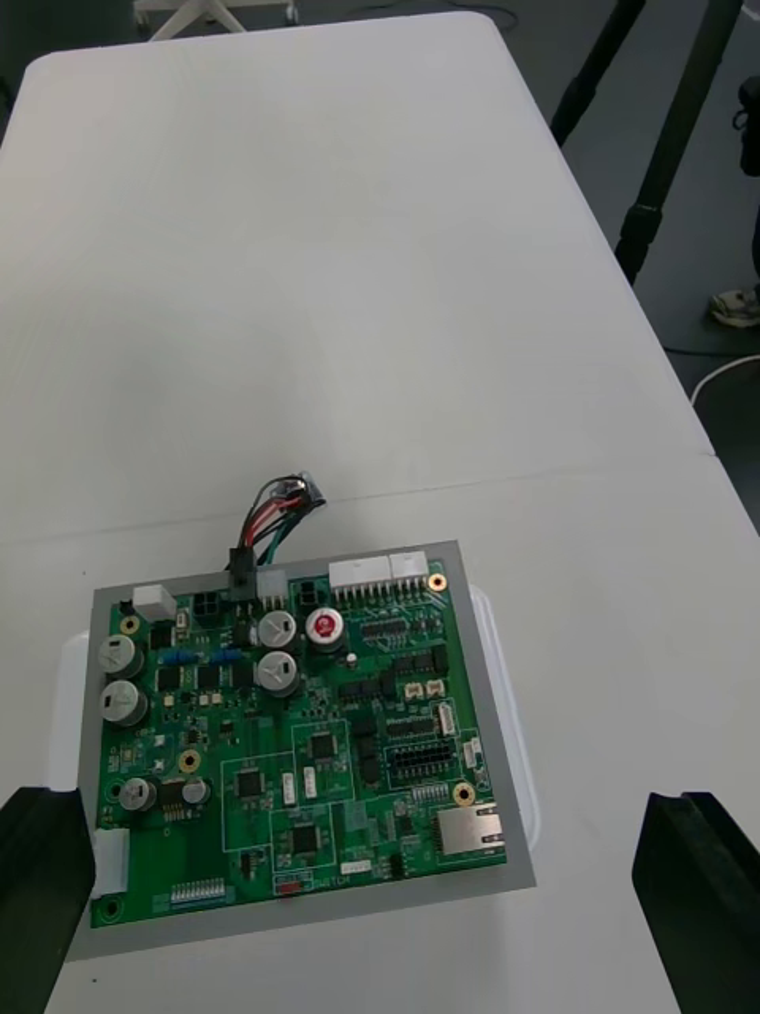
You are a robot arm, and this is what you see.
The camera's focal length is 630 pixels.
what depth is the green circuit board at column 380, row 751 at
about 281 mm

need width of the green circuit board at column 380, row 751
about 172 mm

